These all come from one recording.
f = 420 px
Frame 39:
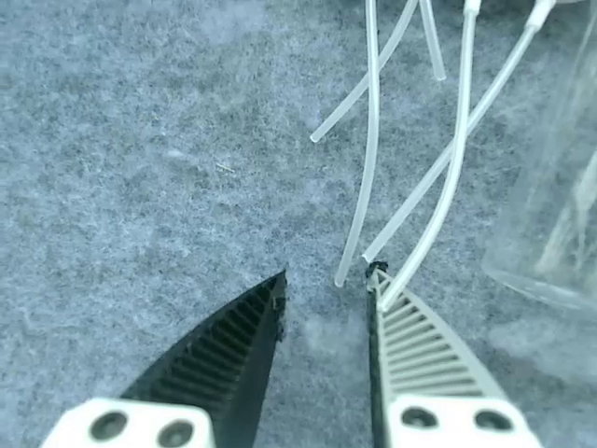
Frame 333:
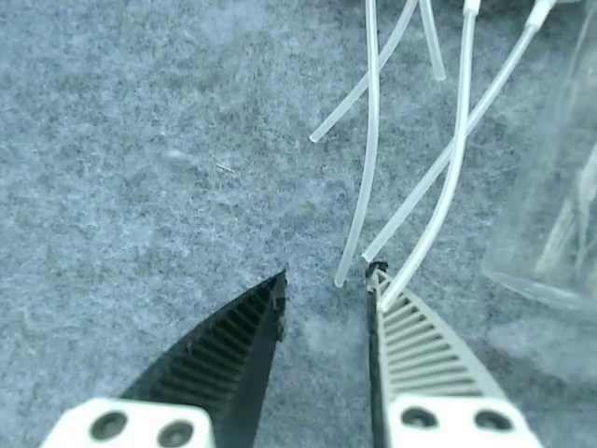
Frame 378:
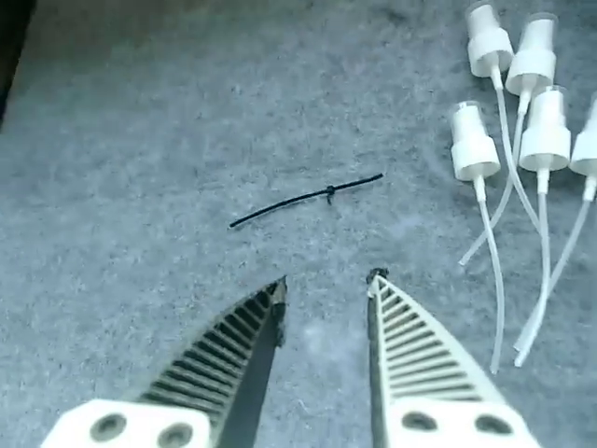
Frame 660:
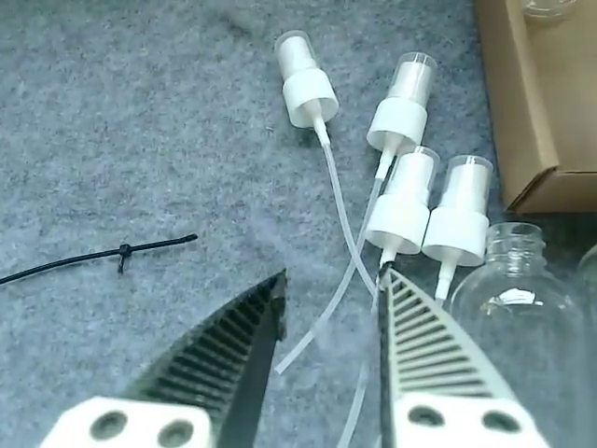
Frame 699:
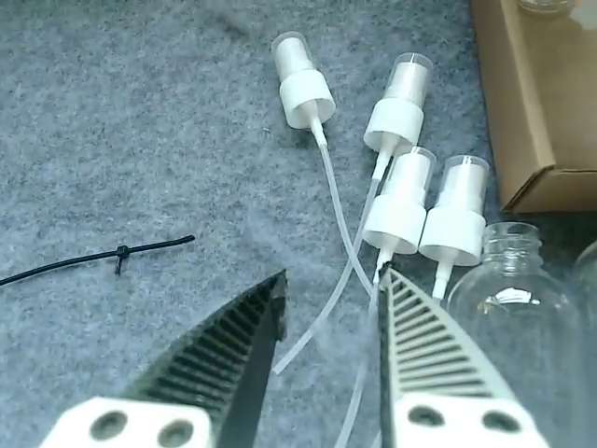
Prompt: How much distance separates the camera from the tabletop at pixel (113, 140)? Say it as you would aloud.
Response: twenty-two centimetres

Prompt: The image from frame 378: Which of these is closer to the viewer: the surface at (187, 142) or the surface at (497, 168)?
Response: the surface at (497, 168)

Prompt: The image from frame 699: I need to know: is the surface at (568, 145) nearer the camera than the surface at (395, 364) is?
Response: no

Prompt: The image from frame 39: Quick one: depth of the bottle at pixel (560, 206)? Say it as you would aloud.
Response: twelve centimetres

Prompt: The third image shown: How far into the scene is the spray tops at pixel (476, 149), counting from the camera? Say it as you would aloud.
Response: twenty-two centimetres

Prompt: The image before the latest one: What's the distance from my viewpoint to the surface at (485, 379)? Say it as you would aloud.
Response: eight centimetres

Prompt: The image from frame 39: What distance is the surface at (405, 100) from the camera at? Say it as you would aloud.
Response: thirteen centimetres

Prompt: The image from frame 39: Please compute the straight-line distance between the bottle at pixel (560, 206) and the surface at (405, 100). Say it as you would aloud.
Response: six centimetres

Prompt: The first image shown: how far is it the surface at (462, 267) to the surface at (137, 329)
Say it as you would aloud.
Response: ten centimetres

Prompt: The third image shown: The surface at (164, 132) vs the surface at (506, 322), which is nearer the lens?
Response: the surface at (506, 322)

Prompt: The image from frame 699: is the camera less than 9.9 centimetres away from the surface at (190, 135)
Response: no

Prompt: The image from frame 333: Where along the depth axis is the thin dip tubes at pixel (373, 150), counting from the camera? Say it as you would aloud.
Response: thirteen centimetres

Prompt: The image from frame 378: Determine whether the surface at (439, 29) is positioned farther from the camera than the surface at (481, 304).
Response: yes

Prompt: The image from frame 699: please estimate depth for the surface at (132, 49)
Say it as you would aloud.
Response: twenty-three centimetres

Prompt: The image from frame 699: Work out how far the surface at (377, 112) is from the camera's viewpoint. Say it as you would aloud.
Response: eighteen centimetres

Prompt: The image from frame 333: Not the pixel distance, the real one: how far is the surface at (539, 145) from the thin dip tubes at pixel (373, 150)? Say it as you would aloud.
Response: five centimetres

